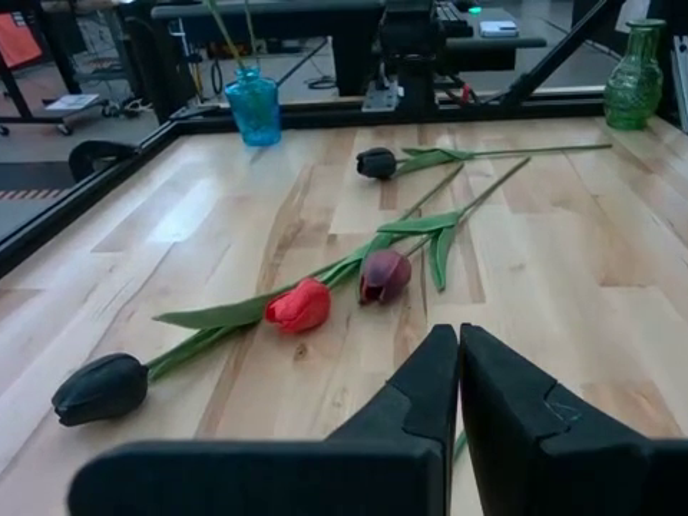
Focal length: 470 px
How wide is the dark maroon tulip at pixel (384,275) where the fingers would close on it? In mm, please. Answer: 38 millimetres
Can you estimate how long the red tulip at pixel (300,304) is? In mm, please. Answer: 44 millimetres
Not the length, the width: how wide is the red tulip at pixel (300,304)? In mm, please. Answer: 31 millimetres
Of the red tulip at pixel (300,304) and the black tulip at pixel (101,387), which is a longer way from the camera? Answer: The red tulip
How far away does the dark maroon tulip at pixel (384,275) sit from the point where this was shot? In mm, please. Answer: 340 millimetres
